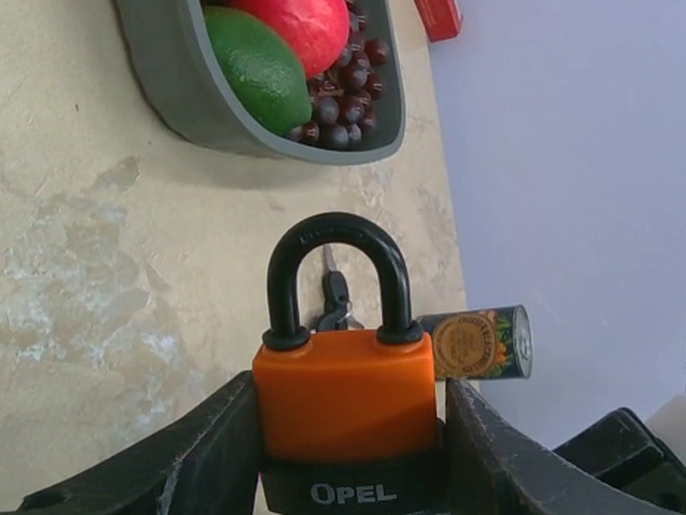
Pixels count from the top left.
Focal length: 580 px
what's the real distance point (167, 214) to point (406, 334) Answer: About 22.6 cm
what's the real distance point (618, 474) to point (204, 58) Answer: About 24.0 cm
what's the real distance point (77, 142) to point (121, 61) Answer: About 5.7 cm
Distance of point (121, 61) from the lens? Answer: About 31.0 cm
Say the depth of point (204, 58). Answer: About 27.0 cm
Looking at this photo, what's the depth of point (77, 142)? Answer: About 28.0 cm
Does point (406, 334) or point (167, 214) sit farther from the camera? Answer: Point (167, 214)
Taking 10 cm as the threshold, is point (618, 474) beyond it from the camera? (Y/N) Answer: Y
